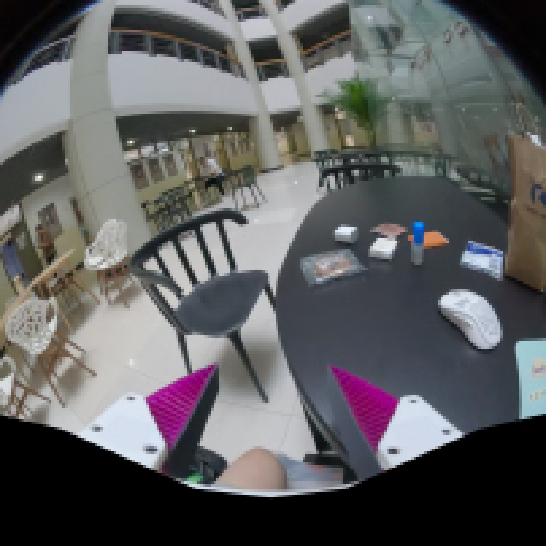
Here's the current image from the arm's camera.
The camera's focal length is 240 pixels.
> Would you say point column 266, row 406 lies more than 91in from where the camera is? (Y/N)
N
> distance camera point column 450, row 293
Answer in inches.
11.2in
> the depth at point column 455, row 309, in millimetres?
250mm
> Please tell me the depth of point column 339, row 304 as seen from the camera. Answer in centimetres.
36.4cm
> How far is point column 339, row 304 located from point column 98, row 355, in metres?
2.263m
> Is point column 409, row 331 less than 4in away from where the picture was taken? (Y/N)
N
